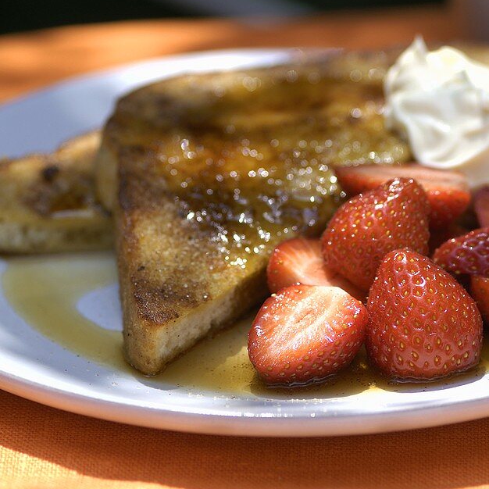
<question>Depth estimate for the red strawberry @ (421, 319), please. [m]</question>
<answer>Approximately 0.378 m.</answer>
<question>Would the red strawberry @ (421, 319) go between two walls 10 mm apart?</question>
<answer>No</answer>
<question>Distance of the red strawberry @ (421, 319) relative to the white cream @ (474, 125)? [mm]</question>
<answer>About 80 mm apart.</answer>
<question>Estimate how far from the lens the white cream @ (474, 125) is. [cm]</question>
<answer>Estimated at 44.1 cm.</answer>
